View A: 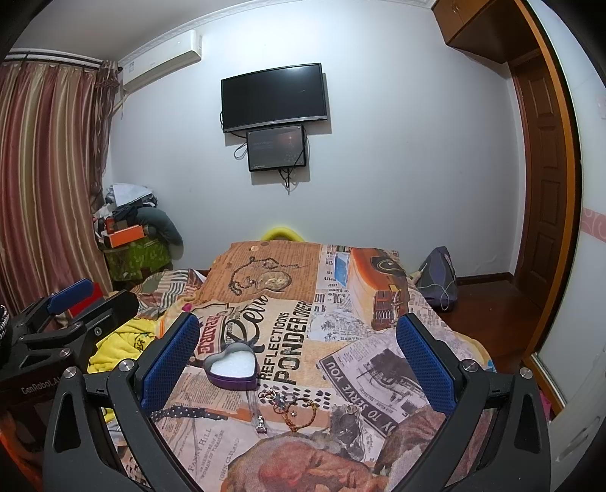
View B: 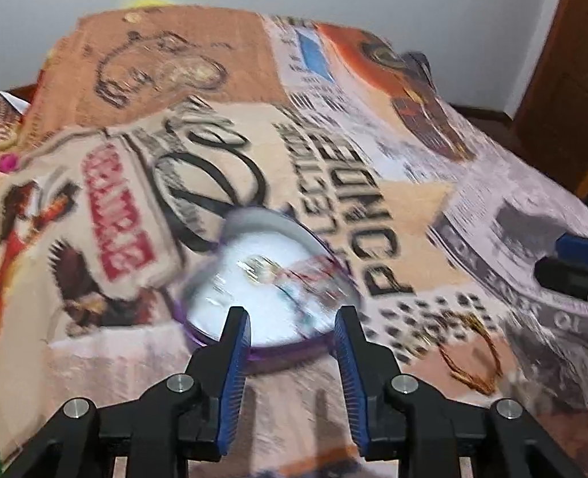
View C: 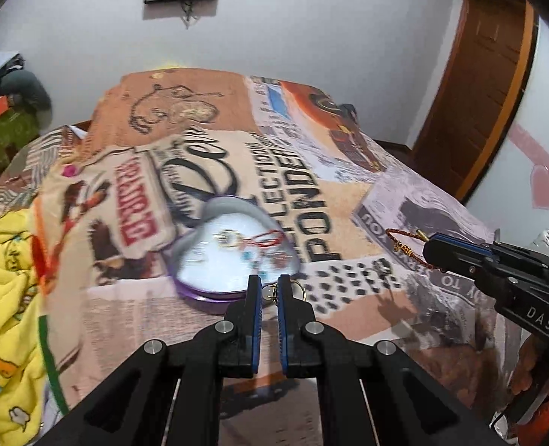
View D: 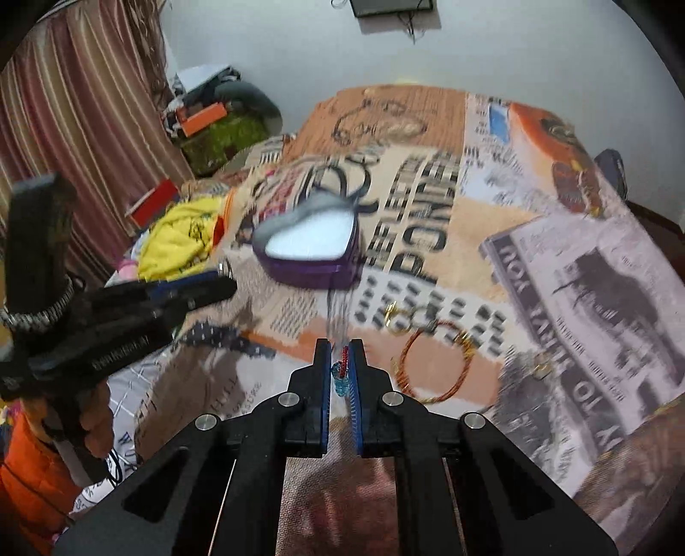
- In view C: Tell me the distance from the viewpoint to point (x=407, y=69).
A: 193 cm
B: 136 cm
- B
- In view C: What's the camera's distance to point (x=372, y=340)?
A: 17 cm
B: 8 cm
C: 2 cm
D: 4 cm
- A
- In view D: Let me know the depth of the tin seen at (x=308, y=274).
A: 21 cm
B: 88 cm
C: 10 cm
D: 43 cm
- A
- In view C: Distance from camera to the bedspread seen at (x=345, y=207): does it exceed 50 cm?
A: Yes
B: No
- B
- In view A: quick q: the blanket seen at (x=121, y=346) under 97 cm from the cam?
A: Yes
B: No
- A
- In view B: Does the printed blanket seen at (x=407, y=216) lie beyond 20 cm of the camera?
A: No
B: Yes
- B
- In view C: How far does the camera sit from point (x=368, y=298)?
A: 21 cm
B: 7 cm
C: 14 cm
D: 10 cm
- A
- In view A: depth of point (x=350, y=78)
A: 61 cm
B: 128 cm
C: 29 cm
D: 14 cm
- B
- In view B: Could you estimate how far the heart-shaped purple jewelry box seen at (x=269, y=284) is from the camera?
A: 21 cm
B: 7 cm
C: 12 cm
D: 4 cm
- A
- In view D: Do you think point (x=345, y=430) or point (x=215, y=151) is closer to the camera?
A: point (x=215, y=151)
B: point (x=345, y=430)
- B
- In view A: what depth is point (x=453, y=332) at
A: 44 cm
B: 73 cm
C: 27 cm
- A
